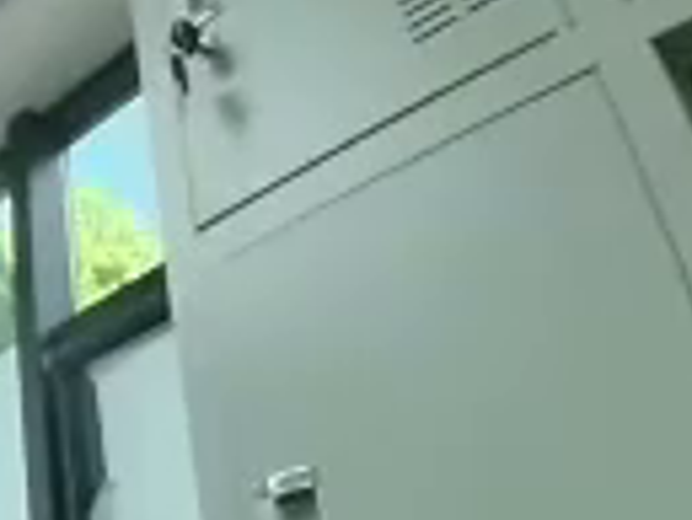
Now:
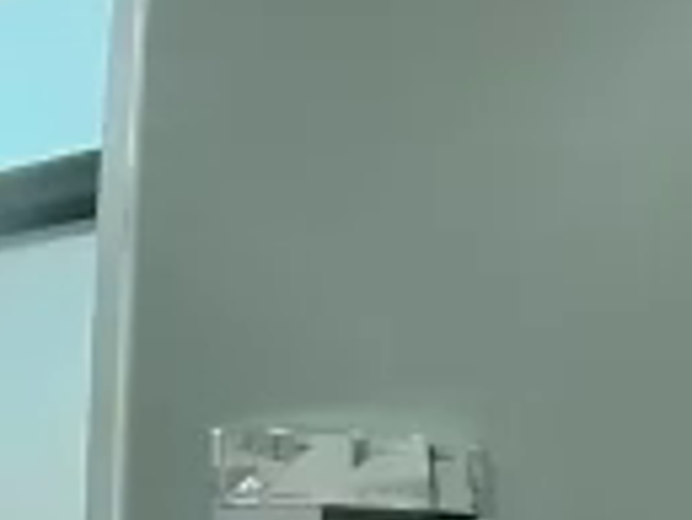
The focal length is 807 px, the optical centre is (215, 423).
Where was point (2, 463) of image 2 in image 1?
hidden
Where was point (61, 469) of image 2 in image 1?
hidden
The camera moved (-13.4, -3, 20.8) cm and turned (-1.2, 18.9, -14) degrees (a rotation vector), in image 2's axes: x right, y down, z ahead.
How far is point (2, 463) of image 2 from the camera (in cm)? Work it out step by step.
Match in image 1: hidden, so can't triangulate
Depth by eye: about 114.3 cm
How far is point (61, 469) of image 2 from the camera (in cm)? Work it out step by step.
Match in image 1: hidden, so can't triangulate
Depth by eye: about 111.2 cm
